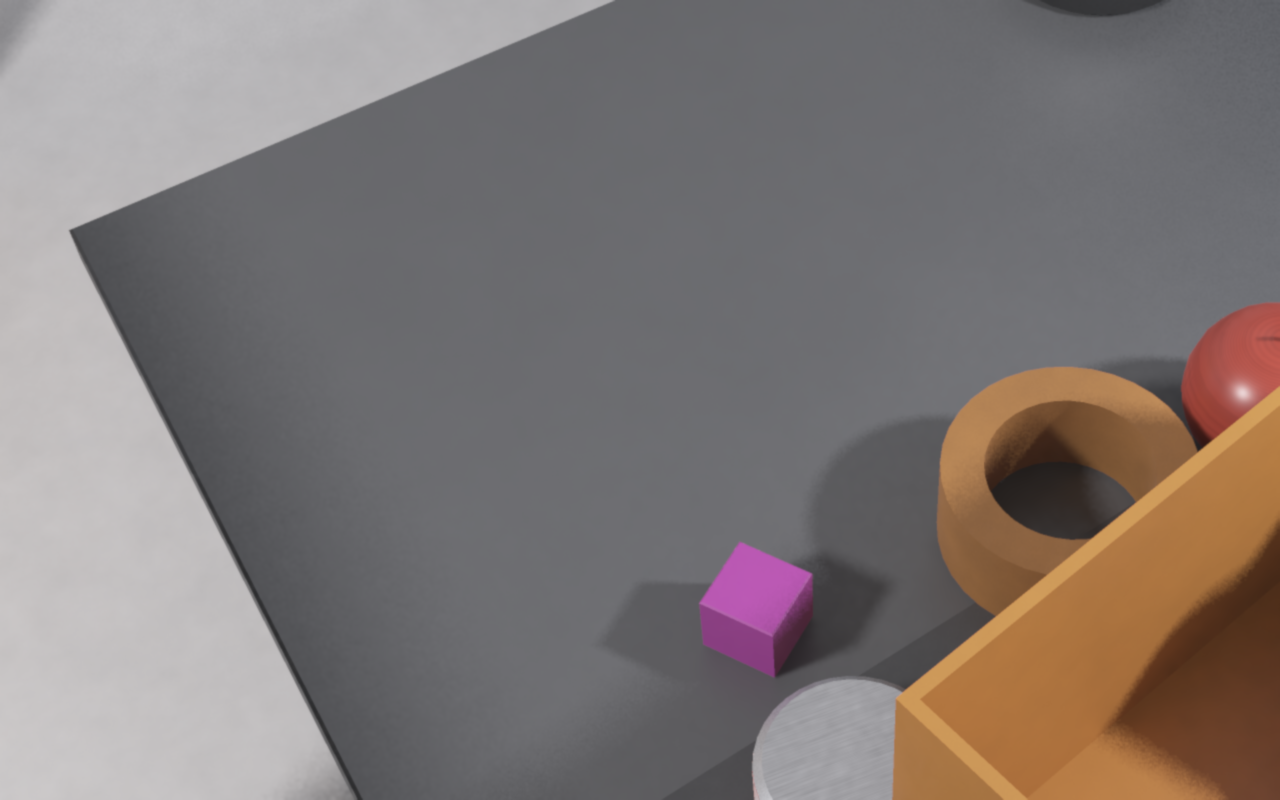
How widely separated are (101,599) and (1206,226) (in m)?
1.188

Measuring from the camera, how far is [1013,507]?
105.3 centimetres

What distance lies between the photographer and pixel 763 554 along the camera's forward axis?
3.292 feet

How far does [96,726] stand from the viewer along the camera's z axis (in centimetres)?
193.4

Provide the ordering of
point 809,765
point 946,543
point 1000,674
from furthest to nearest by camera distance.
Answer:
point 946,543 > point 809,765 > point 1000,674

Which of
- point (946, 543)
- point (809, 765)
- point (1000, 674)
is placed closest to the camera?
point (1000, 674)

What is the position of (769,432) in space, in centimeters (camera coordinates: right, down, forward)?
(6.3, 1.6, 108.9)

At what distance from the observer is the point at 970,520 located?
991 millimetres

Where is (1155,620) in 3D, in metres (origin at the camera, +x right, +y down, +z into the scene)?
(0.212, 0.091, 0.927)

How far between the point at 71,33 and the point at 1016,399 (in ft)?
5.537

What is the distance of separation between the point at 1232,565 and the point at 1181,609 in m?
0.031

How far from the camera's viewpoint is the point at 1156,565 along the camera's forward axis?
0.885 m

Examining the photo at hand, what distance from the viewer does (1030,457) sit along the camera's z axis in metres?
1.059

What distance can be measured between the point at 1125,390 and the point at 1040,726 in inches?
7.43

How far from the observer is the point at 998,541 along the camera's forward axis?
3.225 ft

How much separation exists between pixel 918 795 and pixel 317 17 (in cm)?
176.5

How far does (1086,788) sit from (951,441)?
0.165 meters

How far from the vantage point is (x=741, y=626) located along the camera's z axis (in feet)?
3.237

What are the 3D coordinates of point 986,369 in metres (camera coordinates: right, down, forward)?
(0.170, -0.015, 1.102)

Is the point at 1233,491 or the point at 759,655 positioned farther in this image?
the point at 759,655

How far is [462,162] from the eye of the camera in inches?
47.72

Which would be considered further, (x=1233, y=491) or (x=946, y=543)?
(x=946, y=543)
